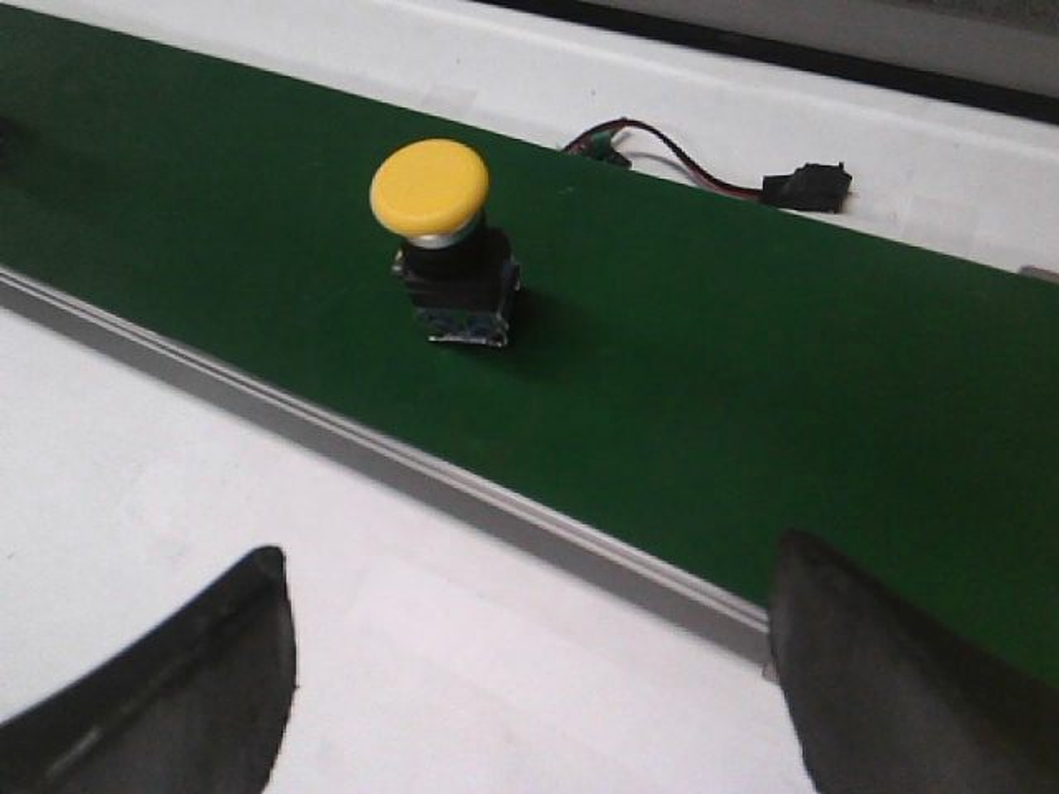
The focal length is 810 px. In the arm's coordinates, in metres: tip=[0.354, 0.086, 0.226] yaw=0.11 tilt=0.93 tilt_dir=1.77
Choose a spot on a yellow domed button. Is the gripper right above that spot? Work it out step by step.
Yellow domed button: pixel (432, 186)
Spot straight below the gripper: (622, 776)
Error right in the image ≈ -0.037 m
Error up in the image ≈ 0.142 m
Image right, in the arm's axes = (cos(yaw), sin(yaw)) = (cos(0.11), sin(0.11)) = (0.994, 0.110)
Image up, in the arm's axes = (-sin(yaw), cos(yaw)) = (-0.110, 0.994)
Move = error right × image right + error up × image up = -0.037 × (0.994, 0.110) + 0.142 × (-0.110, 0.994) = (-0.052, 0.137) m
Target = tip + move = (0.354, 0.086) + (-0.052, 0.137) = (0.302, 0.223) m
Length of the move = √((-0.052)² + 0.137²) = 0.147 m
Lined up (within 0.02 m)? 0.147 ≥ 0.02, so no
